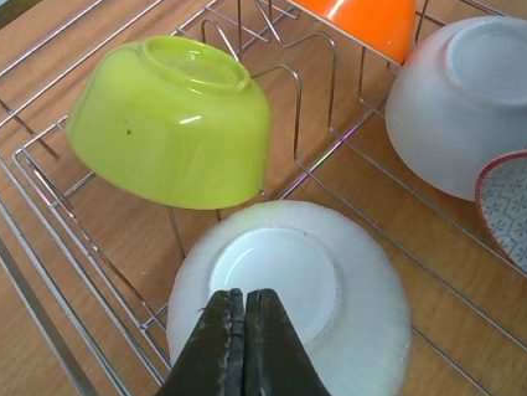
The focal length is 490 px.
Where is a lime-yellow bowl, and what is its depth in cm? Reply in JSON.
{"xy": [171, 118], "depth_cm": 22.9}
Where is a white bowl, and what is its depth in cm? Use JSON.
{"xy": [487, 83], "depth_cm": 24.4}
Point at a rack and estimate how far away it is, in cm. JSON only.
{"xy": [91, 255], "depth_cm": 32.0}
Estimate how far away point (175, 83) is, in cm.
23.4
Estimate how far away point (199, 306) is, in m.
0.20
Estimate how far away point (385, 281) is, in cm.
20.9
